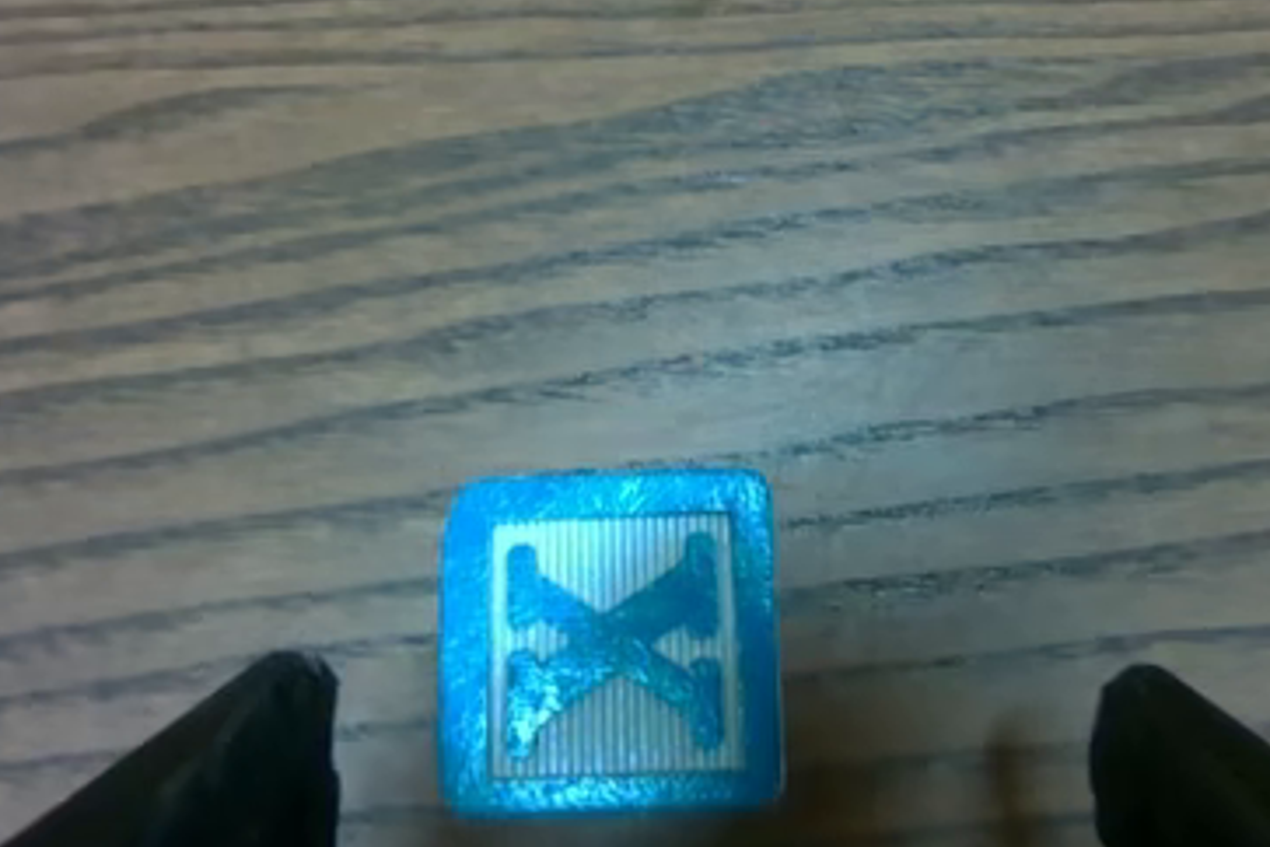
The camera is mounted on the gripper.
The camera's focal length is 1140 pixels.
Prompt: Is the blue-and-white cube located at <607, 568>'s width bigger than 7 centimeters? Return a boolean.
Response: false

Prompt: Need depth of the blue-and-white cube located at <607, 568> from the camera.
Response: It's 10.4 centimeters away.

